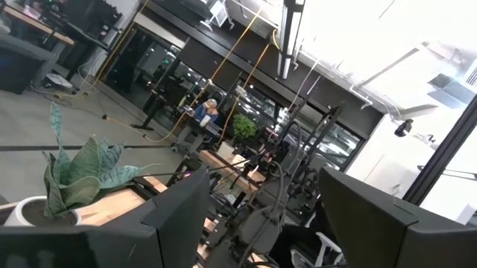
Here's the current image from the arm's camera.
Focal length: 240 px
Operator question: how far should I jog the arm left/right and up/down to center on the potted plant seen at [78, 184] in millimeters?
left 248 mm, then down 130 mm
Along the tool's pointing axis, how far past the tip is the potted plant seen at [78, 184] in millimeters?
around 206 mm
